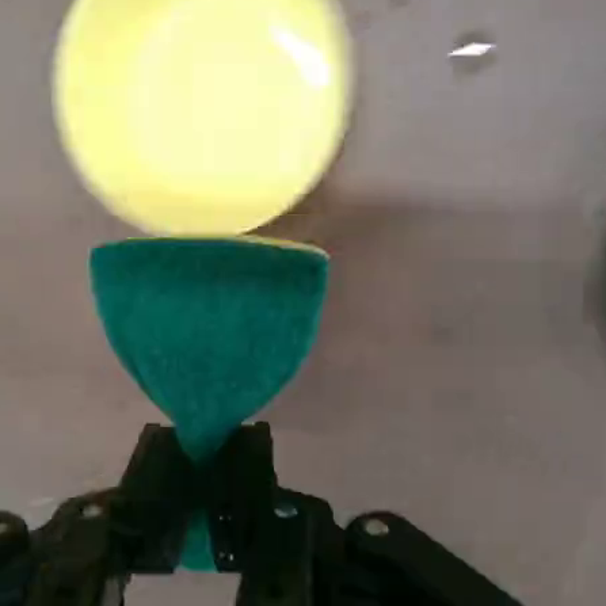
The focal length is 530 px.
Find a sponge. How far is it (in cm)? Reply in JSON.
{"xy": [210, 320], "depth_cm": 12.9}
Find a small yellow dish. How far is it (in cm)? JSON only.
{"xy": [201, 91], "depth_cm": 24.4}
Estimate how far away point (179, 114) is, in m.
0.249
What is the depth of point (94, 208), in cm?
28.1
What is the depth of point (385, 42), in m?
0.226
